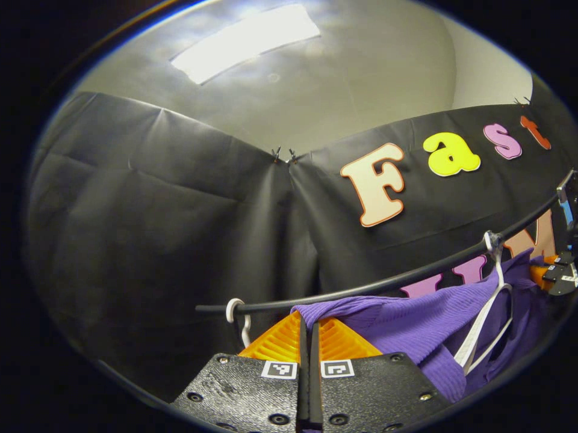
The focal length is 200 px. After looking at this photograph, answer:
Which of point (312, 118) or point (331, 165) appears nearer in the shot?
point (331, 165)

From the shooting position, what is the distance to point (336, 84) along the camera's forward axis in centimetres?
118.5

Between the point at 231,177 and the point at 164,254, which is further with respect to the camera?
the point at 231,177

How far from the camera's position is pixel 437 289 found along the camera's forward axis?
1.452 feet

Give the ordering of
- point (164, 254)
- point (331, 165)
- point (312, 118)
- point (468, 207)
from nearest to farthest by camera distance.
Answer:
point (164, 254) → point (468, 207) → point (331, 165) → point (312, 118)

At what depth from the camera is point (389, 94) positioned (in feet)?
3.494

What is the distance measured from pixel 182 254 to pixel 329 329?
38.0 cm

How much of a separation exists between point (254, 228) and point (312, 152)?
556mm

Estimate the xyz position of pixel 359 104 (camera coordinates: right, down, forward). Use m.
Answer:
(0.550, -1.056, 1.256)

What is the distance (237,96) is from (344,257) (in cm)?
175.0

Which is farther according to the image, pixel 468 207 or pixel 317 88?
pixel 317 88

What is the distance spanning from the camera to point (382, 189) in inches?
24.29

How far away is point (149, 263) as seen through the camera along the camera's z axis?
307 millimetres

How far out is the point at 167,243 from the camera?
35.7cm

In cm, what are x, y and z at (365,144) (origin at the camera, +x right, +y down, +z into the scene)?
(32.2, -35.8, 73.3)

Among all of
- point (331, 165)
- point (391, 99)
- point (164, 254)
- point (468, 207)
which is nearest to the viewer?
point (164, 254)

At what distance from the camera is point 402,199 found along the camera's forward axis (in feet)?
1.881

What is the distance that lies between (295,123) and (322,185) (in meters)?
1.108

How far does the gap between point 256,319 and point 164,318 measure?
22.9 cm

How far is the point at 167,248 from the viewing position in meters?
0.353

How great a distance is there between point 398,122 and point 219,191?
813mm

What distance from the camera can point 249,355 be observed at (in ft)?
0.242

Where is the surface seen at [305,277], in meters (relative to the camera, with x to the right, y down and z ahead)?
(0.053, 0.234, 0.616)
